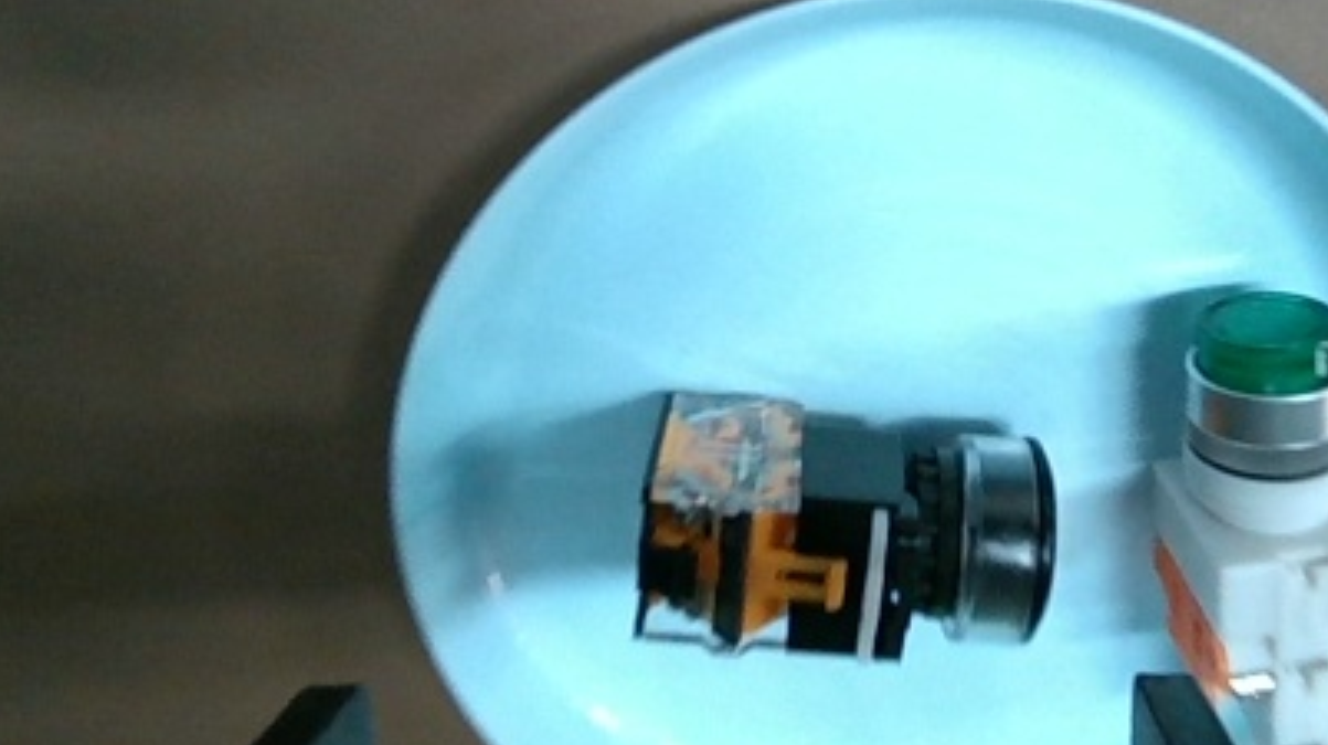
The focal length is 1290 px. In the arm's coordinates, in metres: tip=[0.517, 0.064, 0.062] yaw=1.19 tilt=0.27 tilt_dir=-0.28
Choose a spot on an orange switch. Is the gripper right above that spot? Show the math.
Orange switch: at (842, 544)
Spot straight below the gripper: (768, 542)
Offset right in the picture ≈ 0.012 m
Offset up in the picture ≈ -0.002 m
Picture right, in the arm's axes = (cos(yaw), sin(yaw)) = (cos(1.19), sin(1.19)) = (0.372, 0.928)
Picture up, in the arm's axes = (-sin(yaw), cos(yaw)) = (-0.928, 0.372)
Move = offset right × picture right + offset up × picture up = 0.012 × (0.372, 0.928) + (-0.002) × (-0.928, 0.372) = (0.006, 0.010) m
New position = tip + move = (0.517, 0.064) + (0.006, 0.010) = (0.523, 0.074) m
Distance to move = √(0.006² + 0.010²) = 0.012 m
Lined up (within 0.02 m)? 0.012 < 0.02, so yes
